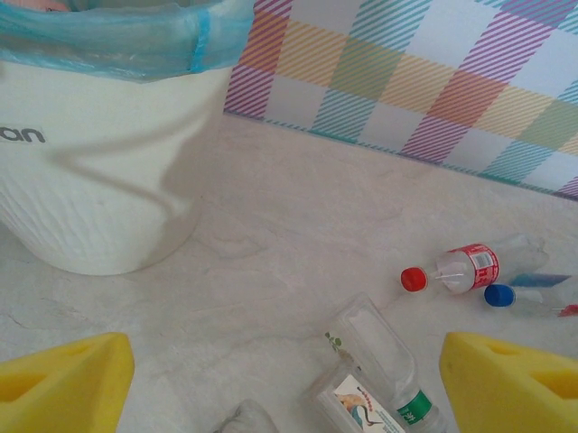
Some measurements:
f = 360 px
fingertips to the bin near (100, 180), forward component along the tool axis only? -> The bin near (100, 180) is 16.9 cm ahead.
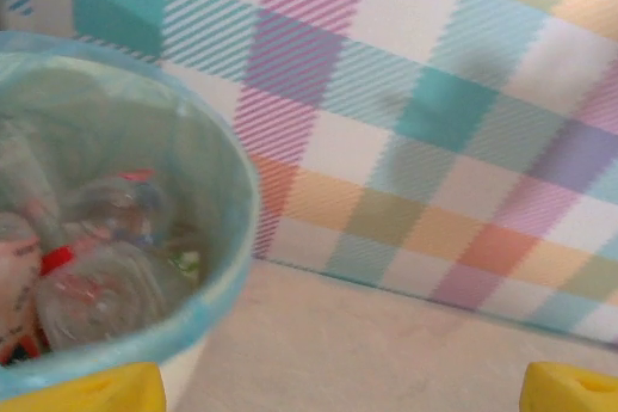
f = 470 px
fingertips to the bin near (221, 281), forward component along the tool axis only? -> The bin near (221, 281) is 15.8 cm ahead.
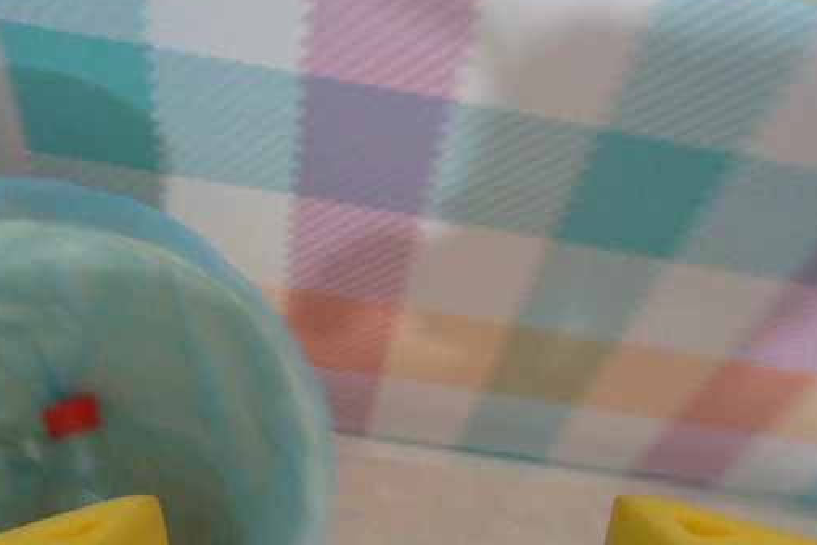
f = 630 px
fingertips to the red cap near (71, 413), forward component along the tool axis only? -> The red cap near (71, 413) is 22.8 cm ahead.
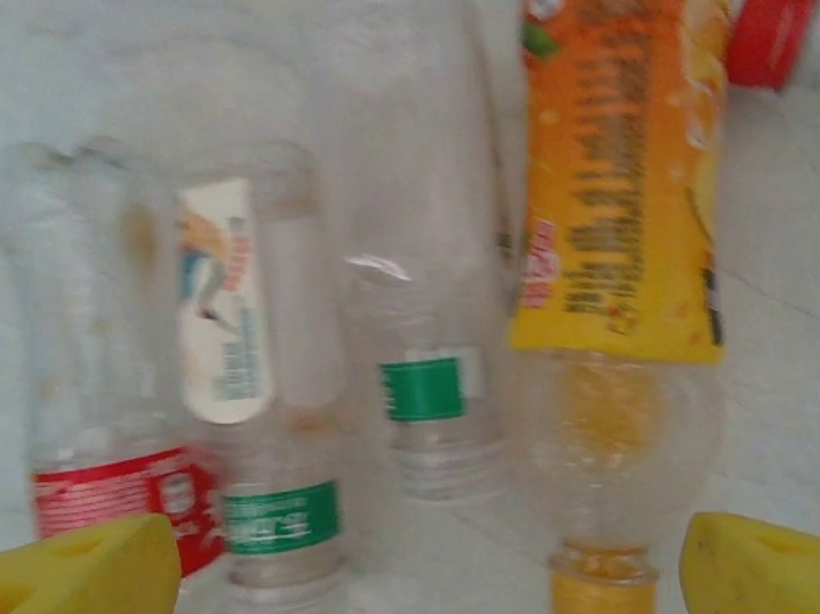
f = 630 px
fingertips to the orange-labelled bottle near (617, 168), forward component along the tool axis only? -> The orange-labelled bottle near (617, 168) is 9.8 cm ahead.
